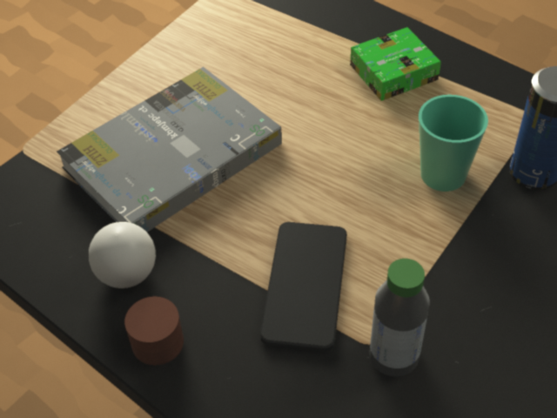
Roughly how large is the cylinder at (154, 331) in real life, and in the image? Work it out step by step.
True size: about 6.3 cm
Endpoints: (146, 297), (162, 363)
Apparent size = sqrt((162 - 146)^2 + (363 - 297)^2) = 68 px
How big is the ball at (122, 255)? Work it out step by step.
True size: about 6.3 cm
Endpoints: (89, 255), (155, 255)
Apparent size = 155 - 89 = 66 px
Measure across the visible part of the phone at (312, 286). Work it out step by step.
True size: about 7.0 cm
Endpoints: (269, 281), (340, 290)
Apparent size = sqrt((340 - 269)^2 + (290 - 281)^2) = 72 px
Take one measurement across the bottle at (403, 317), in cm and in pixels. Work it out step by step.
True size: about 4.4 cm
Endpoints: (373, 313), (426, 321)
Apparent size = sqrt((426 - 373)^2 + (321 - 313)^2) = 54 px
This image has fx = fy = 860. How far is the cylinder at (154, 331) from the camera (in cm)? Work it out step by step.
Depth = focal length * true size / apparent size = 860 * 6.3 / 68 = 79.7 cm
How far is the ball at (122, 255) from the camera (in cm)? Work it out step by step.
Depth = focal length * true size / apparent size = 860 * 6.3 / 66 = 82.1 cm
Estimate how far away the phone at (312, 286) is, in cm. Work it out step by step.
Depth = focal length * true size / apparent size = 860 * 7.0 / 72 = 83.6 cm
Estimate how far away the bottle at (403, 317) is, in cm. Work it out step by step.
Depth = focal length * true size / apparent size = 860 * 4.4 / 54 = 70.1 cm
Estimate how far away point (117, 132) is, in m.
0.956
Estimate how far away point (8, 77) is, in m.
2.312
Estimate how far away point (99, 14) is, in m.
2.480
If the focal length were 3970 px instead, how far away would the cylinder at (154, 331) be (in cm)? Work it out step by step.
Depth = focal length * true size / apparent size = 3970 * 6.3 / 68 = 367.8 cm
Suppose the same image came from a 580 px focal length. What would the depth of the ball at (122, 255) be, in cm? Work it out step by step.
Depth = focal length * true size / apparent size = 580 * 6.3 / 66 = 55.4 cm
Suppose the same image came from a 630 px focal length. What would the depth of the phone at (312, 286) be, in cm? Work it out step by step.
Depth = focal length * true size / apparent size = 630 * 7.0 / 72 = 61.2 cm
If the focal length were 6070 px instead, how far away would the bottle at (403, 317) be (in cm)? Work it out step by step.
Depth = focal length * true size / apparent size = 6070 * 4.4 / 54 = 494.6 cm
